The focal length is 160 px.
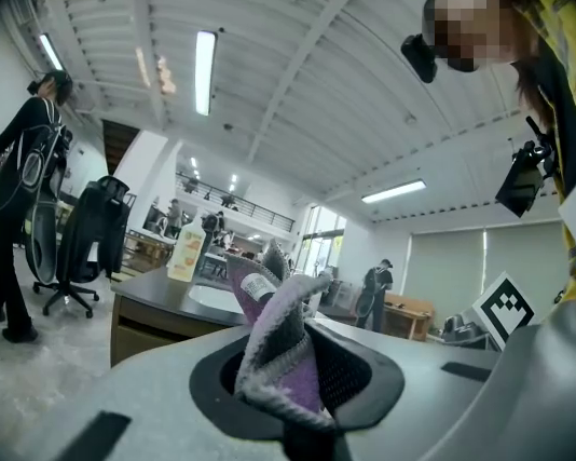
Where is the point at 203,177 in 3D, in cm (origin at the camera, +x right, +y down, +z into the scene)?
(-250.9, -159.0, 445.9)

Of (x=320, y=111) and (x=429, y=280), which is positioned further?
(x=429, y=280)

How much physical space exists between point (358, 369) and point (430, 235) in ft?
14.939

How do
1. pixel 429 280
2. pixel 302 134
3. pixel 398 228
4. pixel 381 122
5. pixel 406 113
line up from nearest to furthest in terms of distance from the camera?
pixel 406 113 → pixel 381 122 → pixel 302 134 → pixel 429 280 → pixel 398 228

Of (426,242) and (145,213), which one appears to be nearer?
(145,213)

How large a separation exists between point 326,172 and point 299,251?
2.685 m

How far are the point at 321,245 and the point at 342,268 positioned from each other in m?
1.089

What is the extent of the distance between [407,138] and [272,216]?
13.393ft

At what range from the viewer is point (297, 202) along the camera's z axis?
4.941 metres

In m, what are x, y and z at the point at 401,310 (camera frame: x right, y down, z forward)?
(2.128, 1.475, 2.486)

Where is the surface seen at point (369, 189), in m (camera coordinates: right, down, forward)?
(1.684, -0.864, 3.153)

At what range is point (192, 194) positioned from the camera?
4.489 m

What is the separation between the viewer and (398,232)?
387.0 cm

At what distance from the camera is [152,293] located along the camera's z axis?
1.167 ft

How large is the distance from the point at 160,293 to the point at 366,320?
3.192 metres

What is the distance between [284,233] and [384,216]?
2955 millimetres

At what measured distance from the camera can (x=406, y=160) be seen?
2084 mm

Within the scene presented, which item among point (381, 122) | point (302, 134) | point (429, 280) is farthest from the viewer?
point (429, 280)

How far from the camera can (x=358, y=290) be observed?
161.59 inches

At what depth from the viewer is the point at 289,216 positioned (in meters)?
5.089

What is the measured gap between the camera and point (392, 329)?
8.322 feet

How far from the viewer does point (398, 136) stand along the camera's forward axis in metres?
1.804

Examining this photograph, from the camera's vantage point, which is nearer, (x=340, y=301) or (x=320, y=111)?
(x=320, y=111)
